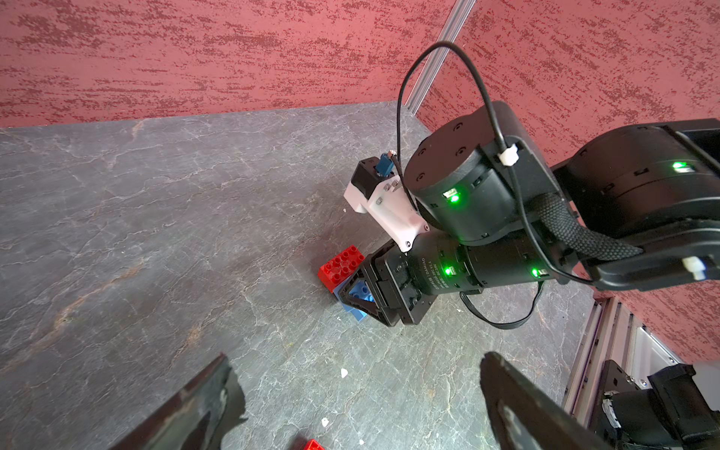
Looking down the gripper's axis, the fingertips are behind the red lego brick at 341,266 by 21.3 centimeters.
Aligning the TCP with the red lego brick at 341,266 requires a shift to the left.
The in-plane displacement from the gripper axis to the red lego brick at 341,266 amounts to 2.1 centimeters to the left and 11.2 centimeters down.
